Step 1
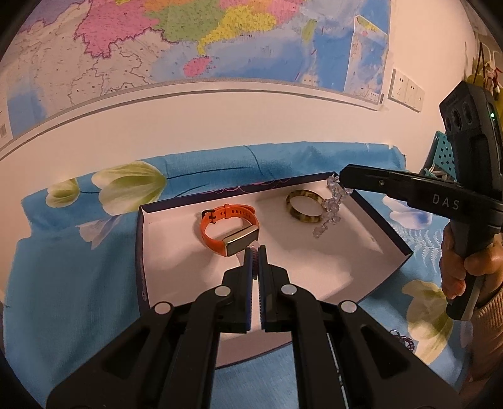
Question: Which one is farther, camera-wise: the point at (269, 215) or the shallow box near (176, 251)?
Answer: the point at (269, 215)

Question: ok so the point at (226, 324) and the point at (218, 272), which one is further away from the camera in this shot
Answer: the point at (218, 272)

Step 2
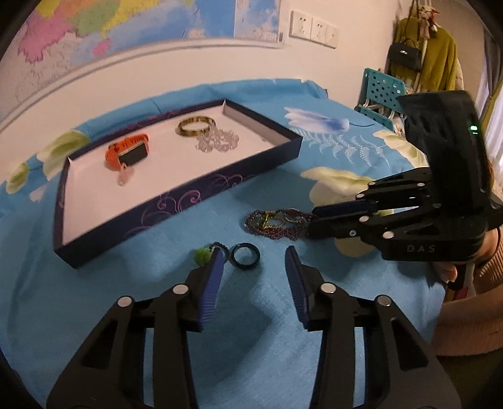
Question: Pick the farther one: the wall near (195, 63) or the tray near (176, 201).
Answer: the wall

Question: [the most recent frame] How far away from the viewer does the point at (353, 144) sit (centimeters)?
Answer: 30.0 cm

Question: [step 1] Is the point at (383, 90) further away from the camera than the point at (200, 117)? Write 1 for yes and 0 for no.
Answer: 1

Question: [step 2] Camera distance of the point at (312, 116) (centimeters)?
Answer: 36.6 cm

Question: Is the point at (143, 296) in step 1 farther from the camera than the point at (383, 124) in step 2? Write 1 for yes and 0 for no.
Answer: 0

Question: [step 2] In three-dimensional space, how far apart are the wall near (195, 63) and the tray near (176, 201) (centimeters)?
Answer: 32.4 cm

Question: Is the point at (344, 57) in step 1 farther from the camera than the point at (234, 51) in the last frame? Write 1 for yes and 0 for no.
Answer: 0

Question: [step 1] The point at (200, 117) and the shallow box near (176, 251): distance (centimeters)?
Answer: 18.9 cm

